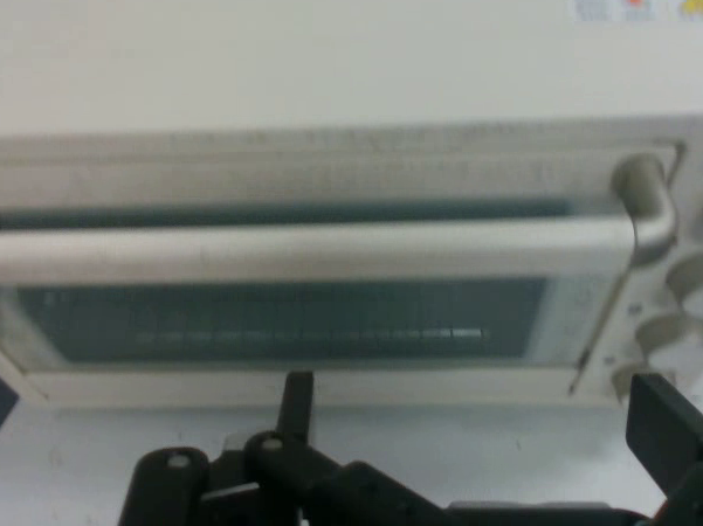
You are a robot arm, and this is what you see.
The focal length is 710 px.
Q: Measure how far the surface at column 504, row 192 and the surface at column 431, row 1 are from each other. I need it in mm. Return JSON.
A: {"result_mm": 100}
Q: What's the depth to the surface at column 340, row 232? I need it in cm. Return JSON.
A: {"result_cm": 30}
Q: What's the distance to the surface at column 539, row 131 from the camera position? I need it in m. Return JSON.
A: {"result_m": 0.30}
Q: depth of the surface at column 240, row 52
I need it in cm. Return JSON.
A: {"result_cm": 34}
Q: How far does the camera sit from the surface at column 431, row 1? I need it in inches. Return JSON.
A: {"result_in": 14}
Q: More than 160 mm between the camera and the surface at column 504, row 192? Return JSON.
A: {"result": true}
